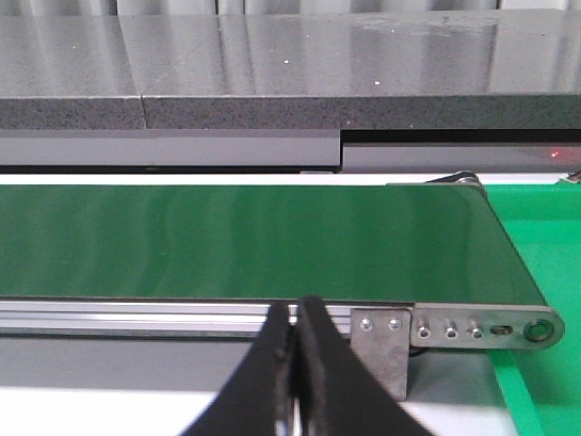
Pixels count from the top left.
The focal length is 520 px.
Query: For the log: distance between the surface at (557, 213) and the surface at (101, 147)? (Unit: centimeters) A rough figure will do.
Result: ~49 cm
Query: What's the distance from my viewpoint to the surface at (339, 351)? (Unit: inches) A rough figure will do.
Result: About 4 in from the camera.
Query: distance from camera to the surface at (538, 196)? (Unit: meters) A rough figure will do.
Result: Around 0.49 m.
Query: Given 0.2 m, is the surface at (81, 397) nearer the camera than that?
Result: no
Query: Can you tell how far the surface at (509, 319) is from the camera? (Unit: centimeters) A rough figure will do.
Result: 29 cm.
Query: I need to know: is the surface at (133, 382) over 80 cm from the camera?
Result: no
